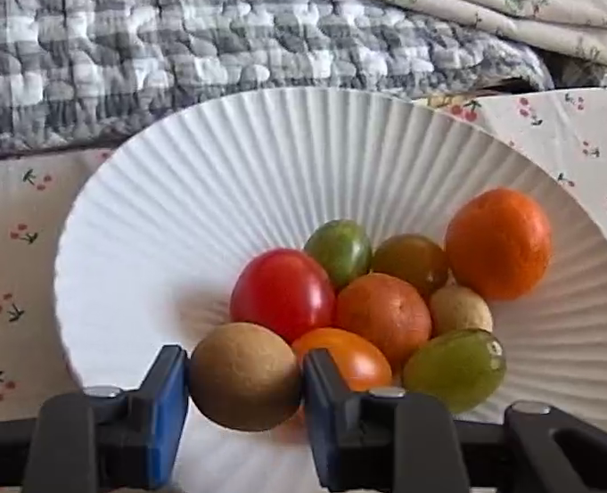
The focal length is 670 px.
How far off is the point at (77, 349) from the point at (134, 276), in cm? No need to be exact. -> ~4 centimeters
Tell me how far into the scene the point at (134, 276) sits, measured from the camera. (Unit: cm) No need to be exact. -> ~23 centimeters
Depth reading at the point at (158, 242), in cm? No need to be exact. -> ~24 centimeters
How much farther from the viewer is the point at (375, 213) than the point at (77, 349), in cm? No need to be exact. -> ~10 centimeters
How far does the point at (412, 166) lie from the point of view of this shot, in cm? No need to be exact. -> ~30 centimeters
What's the depth of the point at (280, 288) in this frame, in cm? No need to be exact. -> ~22 centimeters
